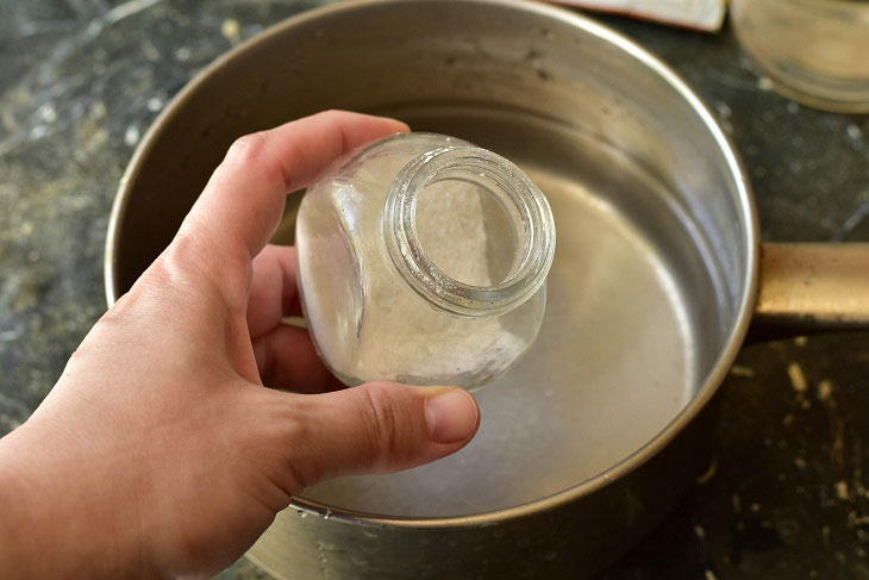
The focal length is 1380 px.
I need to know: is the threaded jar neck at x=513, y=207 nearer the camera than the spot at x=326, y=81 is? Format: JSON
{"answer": true}
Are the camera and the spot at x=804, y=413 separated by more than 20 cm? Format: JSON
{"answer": true}
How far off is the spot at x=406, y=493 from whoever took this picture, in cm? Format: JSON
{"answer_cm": 44.1}
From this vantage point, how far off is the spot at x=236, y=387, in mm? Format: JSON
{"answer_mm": 332}
